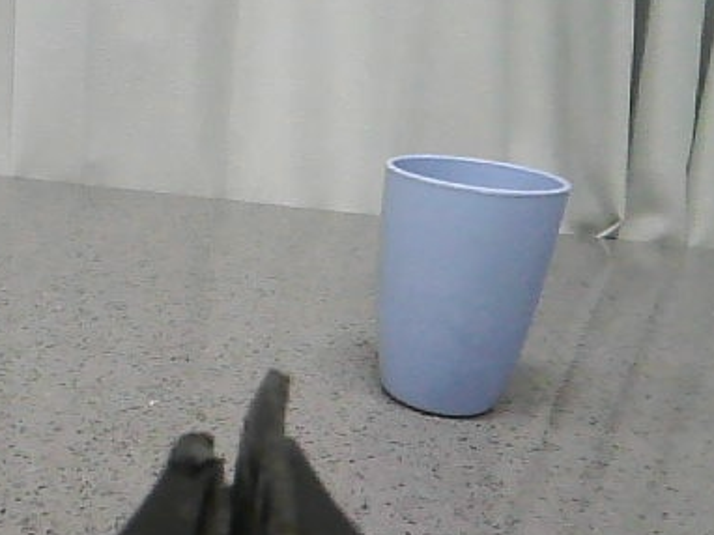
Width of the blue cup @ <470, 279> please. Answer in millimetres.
69 millimetres

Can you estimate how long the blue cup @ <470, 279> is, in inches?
4.8 inches

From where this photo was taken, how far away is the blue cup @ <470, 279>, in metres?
0.378 metres

